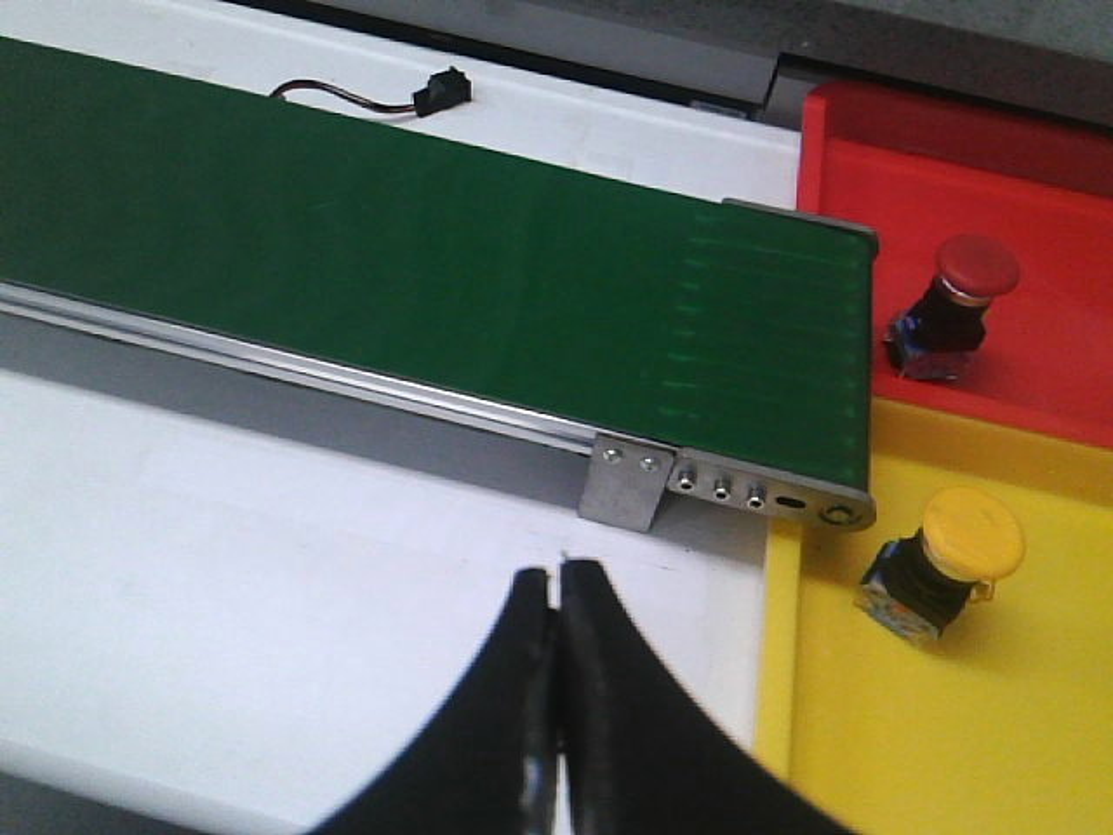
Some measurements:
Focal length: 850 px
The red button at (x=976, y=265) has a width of 1.4 in.
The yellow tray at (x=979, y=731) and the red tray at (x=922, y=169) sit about 14.1 in from each other.
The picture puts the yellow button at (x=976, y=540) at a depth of 12.5 in.
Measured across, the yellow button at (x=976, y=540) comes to 1.4 in.
